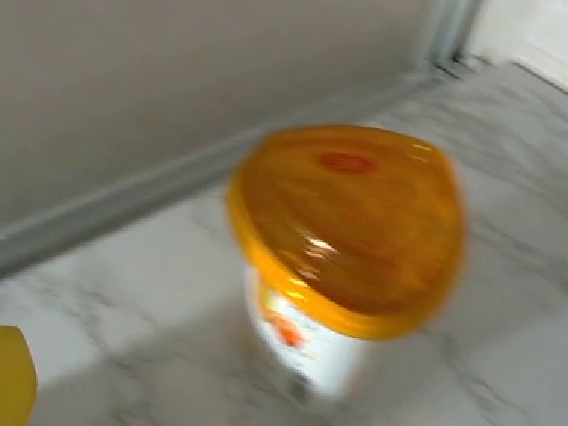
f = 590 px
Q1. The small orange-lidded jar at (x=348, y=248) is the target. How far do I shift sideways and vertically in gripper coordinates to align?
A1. Go 0.6 centimeters right and 5.5 centimeters down.

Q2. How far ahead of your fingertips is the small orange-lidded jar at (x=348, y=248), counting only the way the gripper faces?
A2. Around 10.6 centimeters forward.

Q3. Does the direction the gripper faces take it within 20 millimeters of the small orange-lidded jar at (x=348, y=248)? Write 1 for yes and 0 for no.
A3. 0

